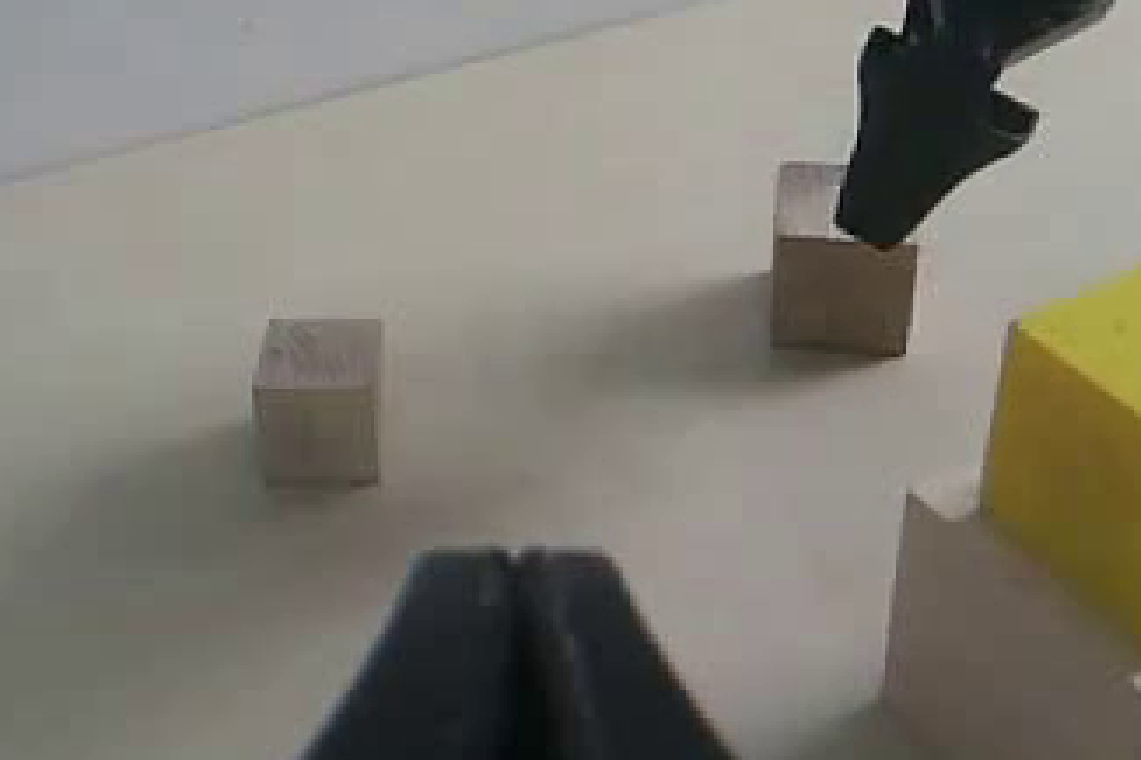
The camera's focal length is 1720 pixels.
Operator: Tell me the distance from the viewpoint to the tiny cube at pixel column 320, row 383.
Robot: 55.3 centimeters.
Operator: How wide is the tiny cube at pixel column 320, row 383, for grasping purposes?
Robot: 4.1 centimeters.
